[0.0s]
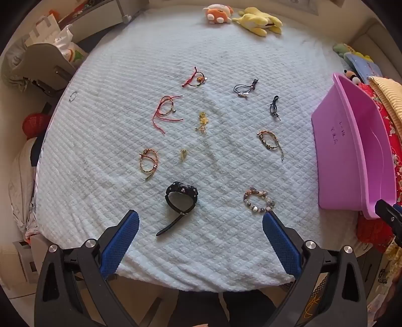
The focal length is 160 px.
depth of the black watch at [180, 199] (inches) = 13.3
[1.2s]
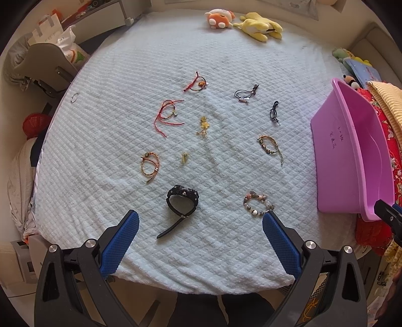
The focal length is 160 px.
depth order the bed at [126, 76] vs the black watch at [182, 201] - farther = bed
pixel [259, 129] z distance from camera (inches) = 15.3
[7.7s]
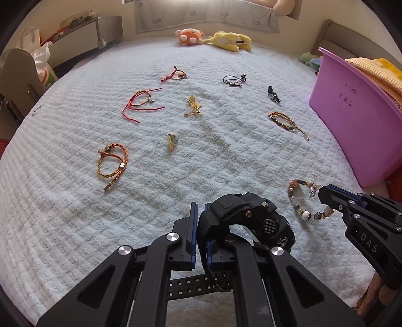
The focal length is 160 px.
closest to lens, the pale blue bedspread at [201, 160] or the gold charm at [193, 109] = pale blue bedspread
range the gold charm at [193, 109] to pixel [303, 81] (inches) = 23.0
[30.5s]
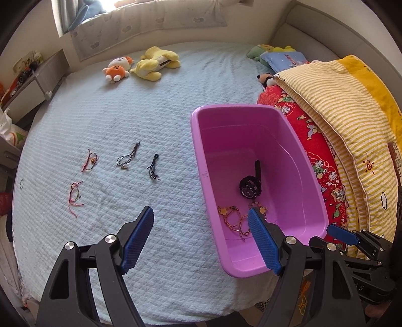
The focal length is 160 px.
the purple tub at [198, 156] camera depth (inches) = 11.1
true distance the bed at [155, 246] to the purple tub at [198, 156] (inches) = 10.8
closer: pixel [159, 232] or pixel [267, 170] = pixel [159, 232]
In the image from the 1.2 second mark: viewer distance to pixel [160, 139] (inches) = 15.1
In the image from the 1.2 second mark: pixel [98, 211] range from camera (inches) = 12.9
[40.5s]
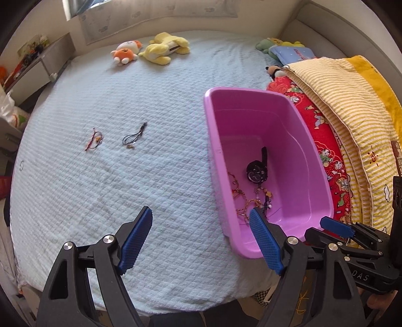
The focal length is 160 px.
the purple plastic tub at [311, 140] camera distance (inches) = 11.9
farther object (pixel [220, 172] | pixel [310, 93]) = pixel [310, 93]
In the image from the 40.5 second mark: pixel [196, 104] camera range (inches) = 21.1
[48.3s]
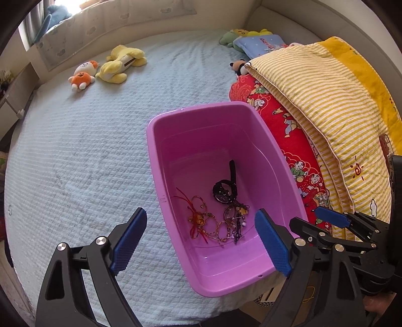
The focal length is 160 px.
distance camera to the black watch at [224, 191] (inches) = 15.4
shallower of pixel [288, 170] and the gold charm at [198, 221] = pixel [288, 170]
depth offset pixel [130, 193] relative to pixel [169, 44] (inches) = -12.1
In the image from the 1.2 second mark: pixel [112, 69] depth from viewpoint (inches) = 18.5
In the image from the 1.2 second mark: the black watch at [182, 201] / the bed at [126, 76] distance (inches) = 19.7
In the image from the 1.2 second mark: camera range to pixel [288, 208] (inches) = 13.1
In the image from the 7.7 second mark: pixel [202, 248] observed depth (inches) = 3.3
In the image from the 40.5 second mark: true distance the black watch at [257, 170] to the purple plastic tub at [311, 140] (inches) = 6.8
